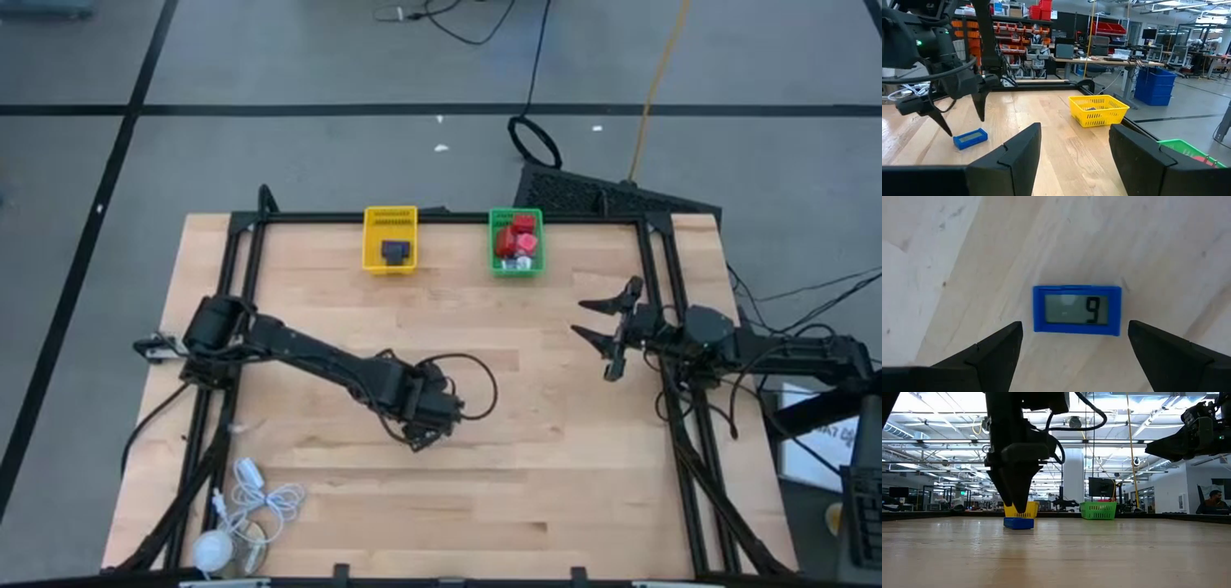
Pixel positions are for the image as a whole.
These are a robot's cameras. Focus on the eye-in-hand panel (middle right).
How far away from the fingertips is the grey display located at (1077, 310)? Tell me briefly. Answer: Close to 3.2 centimetres.
